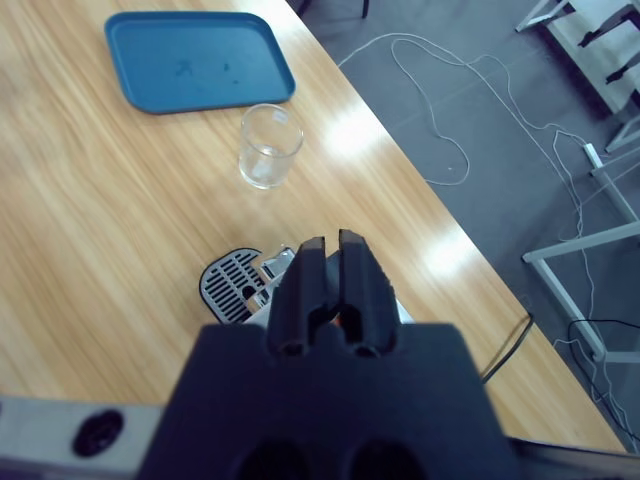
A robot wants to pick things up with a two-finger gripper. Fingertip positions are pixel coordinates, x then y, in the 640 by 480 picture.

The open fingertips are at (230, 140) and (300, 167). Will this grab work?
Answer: Yes

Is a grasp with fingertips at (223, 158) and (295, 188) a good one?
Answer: No

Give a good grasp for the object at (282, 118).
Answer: [[232, 130], [303, 157]]

